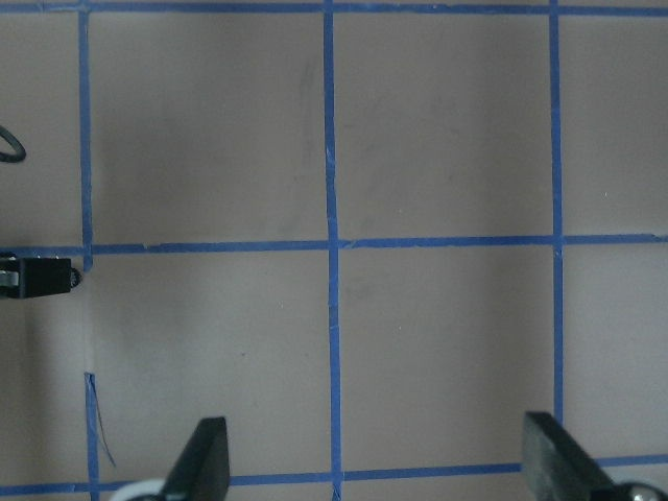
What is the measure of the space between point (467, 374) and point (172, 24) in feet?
1.532

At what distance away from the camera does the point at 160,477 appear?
48.9 centimetres

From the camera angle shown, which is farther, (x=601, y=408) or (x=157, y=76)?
(x=601, y=408)

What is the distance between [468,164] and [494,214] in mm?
59

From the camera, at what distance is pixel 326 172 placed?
49.4 cm

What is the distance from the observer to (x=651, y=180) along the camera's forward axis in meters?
0.516

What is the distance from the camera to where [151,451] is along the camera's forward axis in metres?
0.488

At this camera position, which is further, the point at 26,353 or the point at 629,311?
the point at 629,311

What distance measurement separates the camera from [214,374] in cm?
49.1

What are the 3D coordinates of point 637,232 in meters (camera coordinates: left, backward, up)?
(-0.318, -0.516, 0.016)

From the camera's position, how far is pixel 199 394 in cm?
49.0

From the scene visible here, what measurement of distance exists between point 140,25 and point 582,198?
19.22 inches

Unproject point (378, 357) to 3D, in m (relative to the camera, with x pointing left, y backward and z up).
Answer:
(-0.039, -0.501, -0.114)

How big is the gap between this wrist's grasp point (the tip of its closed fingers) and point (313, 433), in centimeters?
36.5

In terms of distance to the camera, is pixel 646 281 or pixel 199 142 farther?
pixel 646 281

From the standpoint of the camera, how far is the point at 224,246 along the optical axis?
489mm

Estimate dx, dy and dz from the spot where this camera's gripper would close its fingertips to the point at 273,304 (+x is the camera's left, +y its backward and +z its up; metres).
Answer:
(0.079, -0.334, 0.002)

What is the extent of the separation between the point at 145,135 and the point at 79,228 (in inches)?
4.46

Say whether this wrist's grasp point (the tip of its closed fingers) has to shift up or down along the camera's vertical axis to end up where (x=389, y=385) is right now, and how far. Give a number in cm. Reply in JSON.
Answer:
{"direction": "down", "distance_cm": 8.4}

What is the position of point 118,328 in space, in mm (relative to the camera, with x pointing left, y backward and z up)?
(223, -484, -81)

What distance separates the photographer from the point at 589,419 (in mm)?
516

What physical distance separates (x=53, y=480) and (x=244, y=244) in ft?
1.000

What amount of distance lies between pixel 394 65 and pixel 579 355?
0.364 metres

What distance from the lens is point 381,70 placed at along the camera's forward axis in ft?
1.627

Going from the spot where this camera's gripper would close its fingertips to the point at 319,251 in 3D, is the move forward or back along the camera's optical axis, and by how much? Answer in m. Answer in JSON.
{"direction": "forward", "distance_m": 0.336}
